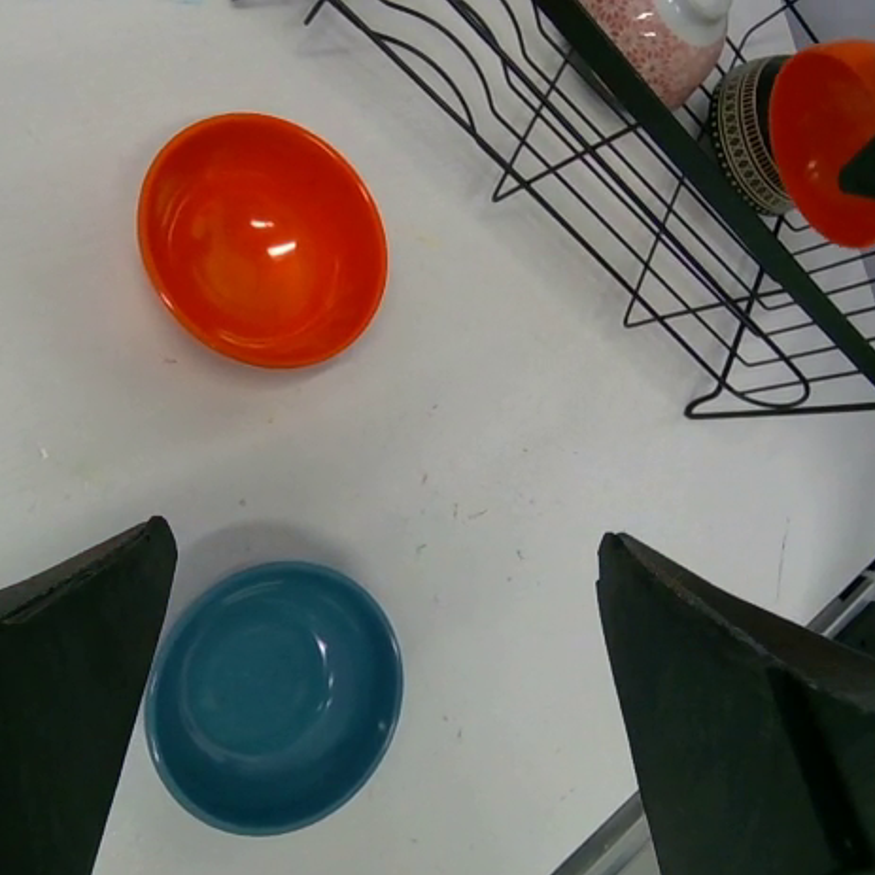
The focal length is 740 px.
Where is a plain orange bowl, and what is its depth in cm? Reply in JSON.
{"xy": [261, 239], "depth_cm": 34.6}
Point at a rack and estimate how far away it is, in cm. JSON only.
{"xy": [762, 301], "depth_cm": 56.5}
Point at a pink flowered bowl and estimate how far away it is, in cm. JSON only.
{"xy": [669, 36], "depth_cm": 44.3}
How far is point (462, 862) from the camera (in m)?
0.407
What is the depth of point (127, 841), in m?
0.324
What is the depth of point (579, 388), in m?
0.470
